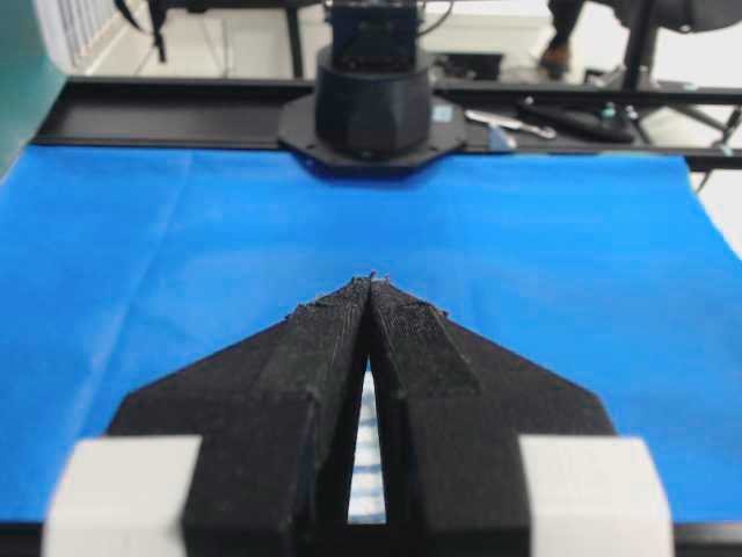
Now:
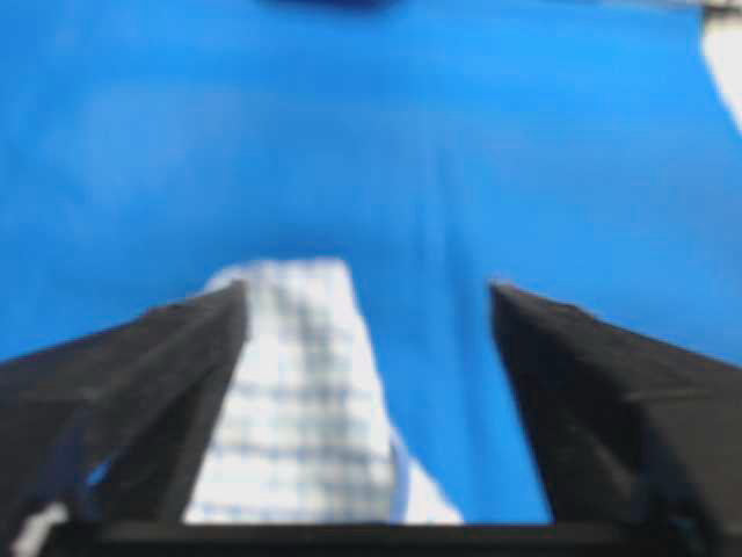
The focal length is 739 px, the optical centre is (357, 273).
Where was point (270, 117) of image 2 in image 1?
[325, 265]
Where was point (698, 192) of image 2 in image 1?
[694, 295]
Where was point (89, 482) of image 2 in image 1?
on the gripper
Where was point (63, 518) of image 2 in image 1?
on the gripper
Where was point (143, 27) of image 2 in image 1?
[219, 208]
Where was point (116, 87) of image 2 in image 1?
[200, 252]
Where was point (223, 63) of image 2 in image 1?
[284, 228]
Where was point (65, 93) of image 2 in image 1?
[160, 259]
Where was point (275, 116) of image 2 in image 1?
[329, 264]
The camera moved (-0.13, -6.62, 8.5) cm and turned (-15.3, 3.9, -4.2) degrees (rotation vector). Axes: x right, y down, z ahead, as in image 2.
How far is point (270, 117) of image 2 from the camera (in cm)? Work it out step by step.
Same point in image 1: (325, 265)
Lens distortion: small
With the camera's turn undone = (325, 265) rotated by (15.3, -3.9, 4.2) degrees = (280, 57)
Parallax in y = 57 - 117 = -60 px
Pixels from centre = 57 - 273 = -216 px
Depth = (focal length × move down - pixels from centre × move ahead) / parallax = (739 × (-6.62) - (-216) × 8.5) / (-60) = (-4892.18 - (-1836)) / (-60) = -3056.18 / (-60) = 50.9 cm
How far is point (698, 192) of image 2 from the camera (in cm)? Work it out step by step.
Same point in image 1: (694, 295)
Lens distortion: small
With the camera's turn undone = (694, 295) rotated by (15.3, -3.9, 4.2) degrees = (647, 120)
Parallax in y = 120 - 192 = -72 px
Pixels from centre = 120 - 273 = -153 px
Depth = (focal length × move down - pixels from centre × move ahead) / parallax = (739 × (-6.62) - (-153) × 8.5) / (-72) = (-4892.18 - (-1300.5)) / (-72) = -3591.68 / (-72) = 49.9 cm
